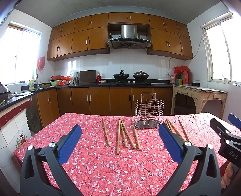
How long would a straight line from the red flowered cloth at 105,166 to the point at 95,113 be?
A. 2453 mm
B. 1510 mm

B.

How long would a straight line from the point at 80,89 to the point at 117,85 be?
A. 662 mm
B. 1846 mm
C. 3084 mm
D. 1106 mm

A.

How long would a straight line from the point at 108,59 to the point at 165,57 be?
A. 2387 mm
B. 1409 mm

B.

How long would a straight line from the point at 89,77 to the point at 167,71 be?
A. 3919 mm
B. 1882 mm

B.

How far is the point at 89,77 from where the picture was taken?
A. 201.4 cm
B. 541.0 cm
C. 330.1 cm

A.

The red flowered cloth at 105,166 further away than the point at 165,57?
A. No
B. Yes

A.

